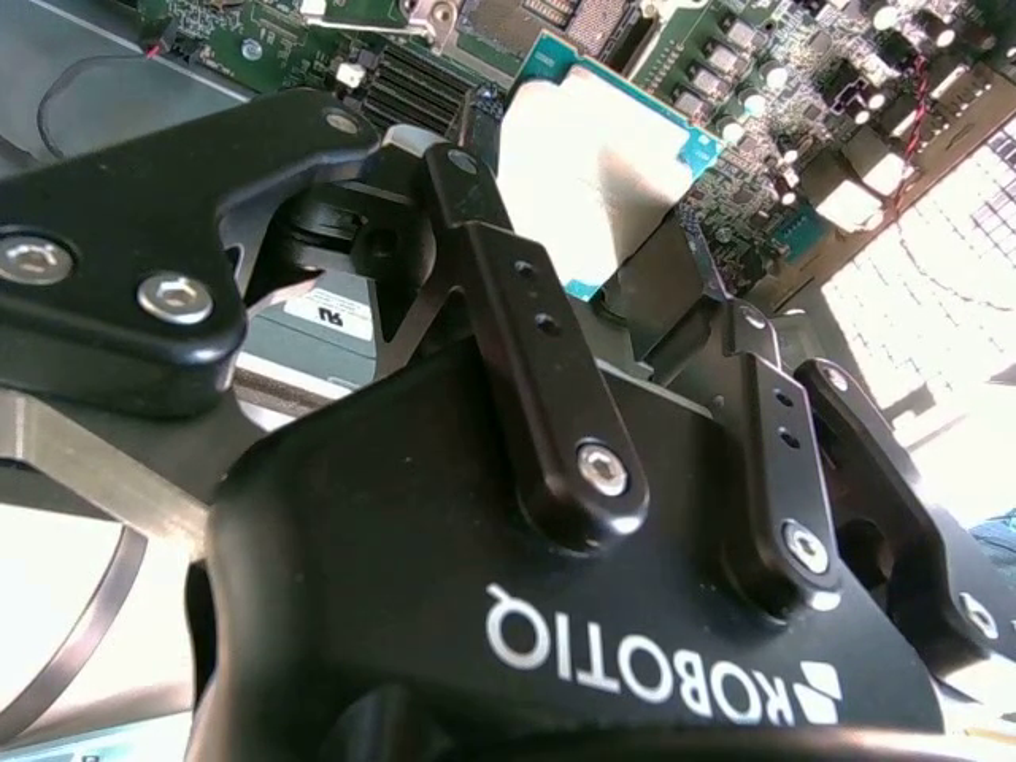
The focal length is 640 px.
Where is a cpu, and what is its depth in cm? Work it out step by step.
Position in the image: (602, 159)
Endpoints: (510, 96), (656, 226)
Size in pixels = √((656 − 510)² + (226 − 96)²) = 195 px
Physical size ≈ 4.2 cm
Depth = focal length × physical size ÷ size in pixels = 640 × 4.2 ÷ 195 = 13.8 cm
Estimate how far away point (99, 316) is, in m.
0.055
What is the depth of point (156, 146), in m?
0.074
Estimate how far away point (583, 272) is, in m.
0.147
